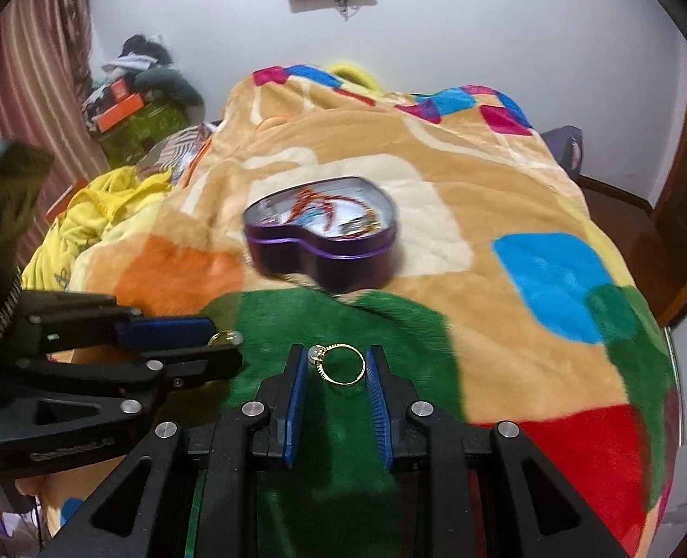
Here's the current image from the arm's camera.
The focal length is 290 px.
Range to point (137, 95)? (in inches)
I'd estimate 38.0 in.
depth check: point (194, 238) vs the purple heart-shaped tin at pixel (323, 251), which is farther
Farther: point (194, 238)
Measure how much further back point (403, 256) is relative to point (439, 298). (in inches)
Around 1.2 in, I think.
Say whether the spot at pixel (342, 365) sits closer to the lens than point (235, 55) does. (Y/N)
Y.
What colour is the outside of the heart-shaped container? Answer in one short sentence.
The outside of the container is dark purple.
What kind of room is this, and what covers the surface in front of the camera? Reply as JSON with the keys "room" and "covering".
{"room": "bedroom", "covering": "multicoloured patterned blanket"}
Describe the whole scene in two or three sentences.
A gripper holds a thin gold-coloured ring between its jaws, with part of another gripper visible on the left. Beyond the ring, an open heart-shaped container with small colourful items inside sits on a bright patterned blanket. In the background there is a pale wall, a striped curtain and a pile of clothes and other things.
